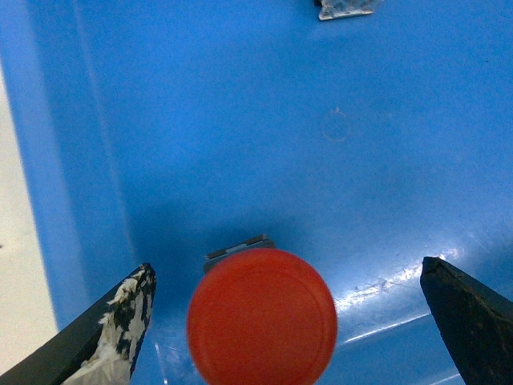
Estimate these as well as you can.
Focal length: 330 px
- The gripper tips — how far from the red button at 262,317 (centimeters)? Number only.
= 2.5
